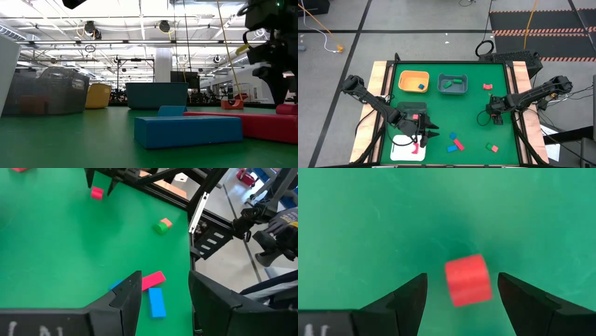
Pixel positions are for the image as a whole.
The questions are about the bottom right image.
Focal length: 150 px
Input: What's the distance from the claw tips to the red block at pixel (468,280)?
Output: The red block at pixel (468,280) lies roughly 0.021 m from the fingertips.
